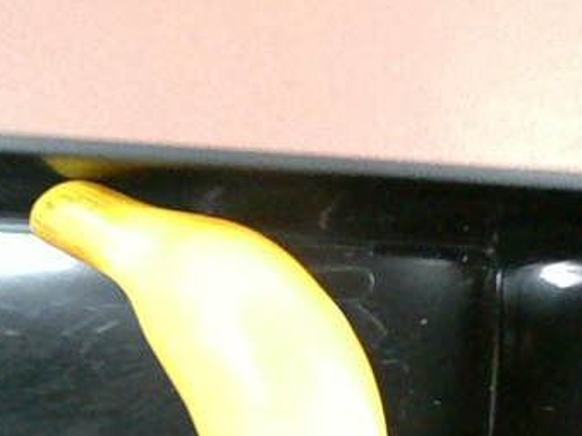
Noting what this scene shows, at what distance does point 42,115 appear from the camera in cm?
23.9

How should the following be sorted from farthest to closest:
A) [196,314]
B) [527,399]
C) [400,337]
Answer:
[400,337], [527,399], [196,314]

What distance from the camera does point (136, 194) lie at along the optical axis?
0.18 metres

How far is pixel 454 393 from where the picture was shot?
0.740ft

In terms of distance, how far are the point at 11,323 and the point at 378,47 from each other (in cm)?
15.9

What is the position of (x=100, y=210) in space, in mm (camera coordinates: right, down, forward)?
(-41, -1, 149)

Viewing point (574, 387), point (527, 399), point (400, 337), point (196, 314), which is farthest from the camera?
point (400, 337)

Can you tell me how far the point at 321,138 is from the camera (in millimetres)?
236

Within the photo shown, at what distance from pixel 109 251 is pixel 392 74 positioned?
132 mm

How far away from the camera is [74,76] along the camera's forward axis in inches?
9.45

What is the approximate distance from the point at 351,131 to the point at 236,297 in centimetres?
11.6

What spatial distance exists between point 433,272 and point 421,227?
0.084 feet

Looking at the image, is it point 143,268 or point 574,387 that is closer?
point 143,268

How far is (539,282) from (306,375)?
10.9 centimetres

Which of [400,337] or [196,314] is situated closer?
[196,314]

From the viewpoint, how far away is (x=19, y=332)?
232mm

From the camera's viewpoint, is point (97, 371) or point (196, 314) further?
point (97, 371)

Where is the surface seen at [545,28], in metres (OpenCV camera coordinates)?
(0.091, -0.068, 0.238)

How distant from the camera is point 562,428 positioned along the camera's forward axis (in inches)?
7.38

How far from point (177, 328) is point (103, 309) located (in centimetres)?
10.5

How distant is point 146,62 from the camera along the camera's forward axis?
240 mm

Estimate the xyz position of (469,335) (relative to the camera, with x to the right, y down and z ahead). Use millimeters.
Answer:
(63, 41, 227)

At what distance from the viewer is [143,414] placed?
0.749 feet
